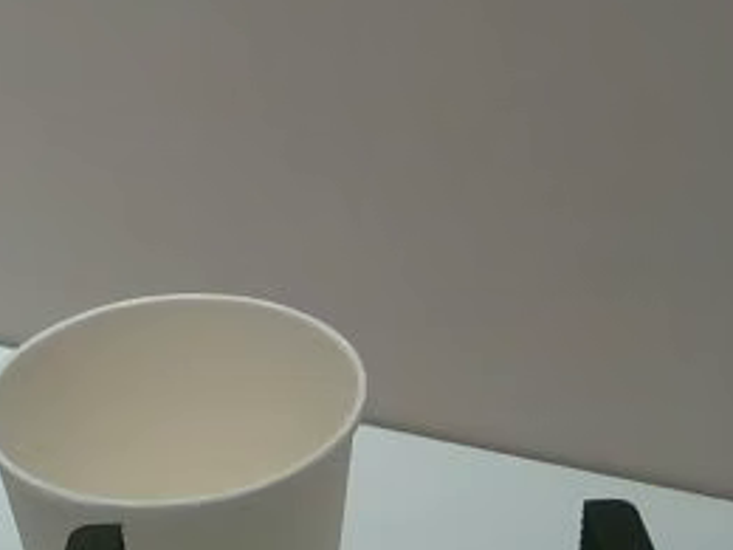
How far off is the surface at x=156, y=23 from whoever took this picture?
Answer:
Depth: 400 mm.
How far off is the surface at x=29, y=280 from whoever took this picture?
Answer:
Depth: 482 mm.
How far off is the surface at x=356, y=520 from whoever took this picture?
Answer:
Depth: 410 mm.
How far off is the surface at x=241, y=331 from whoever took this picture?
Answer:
Depth: 303 mm.
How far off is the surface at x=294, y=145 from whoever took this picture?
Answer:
Depth: 407 mm.
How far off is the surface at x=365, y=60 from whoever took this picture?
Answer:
Depth: 381 mm.
